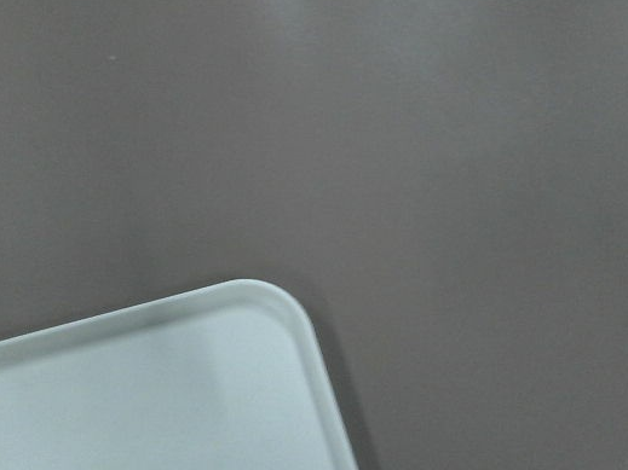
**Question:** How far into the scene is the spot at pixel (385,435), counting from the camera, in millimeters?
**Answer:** 281 millimeters.

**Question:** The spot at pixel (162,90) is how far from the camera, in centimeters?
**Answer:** 33 centimeters.

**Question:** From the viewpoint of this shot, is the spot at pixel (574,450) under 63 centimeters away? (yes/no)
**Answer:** Yes.

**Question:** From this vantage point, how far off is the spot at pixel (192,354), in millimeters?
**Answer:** 288 millimeters.

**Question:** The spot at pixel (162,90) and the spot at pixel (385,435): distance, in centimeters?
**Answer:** 23 centimeters.

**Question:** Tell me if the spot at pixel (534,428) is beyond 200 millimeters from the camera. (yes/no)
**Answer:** Yes.

